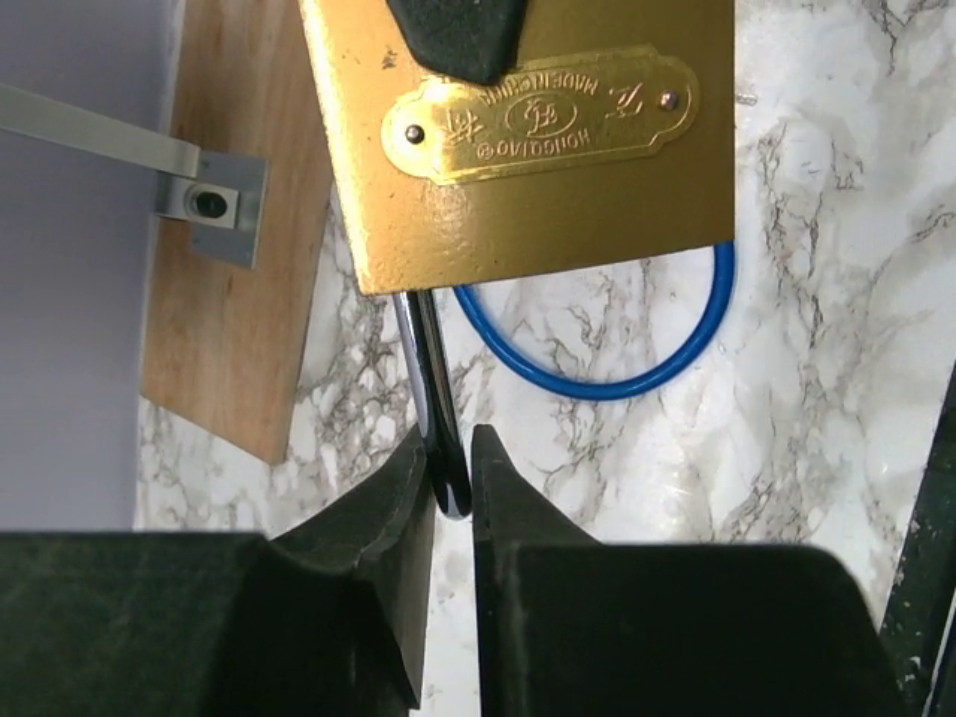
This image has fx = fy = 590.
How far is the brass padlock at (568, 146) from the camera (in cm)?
9.9
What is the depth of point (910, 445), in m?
0.315
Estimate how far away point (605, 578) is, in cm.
3.2
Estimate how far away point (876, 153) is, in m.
0.316
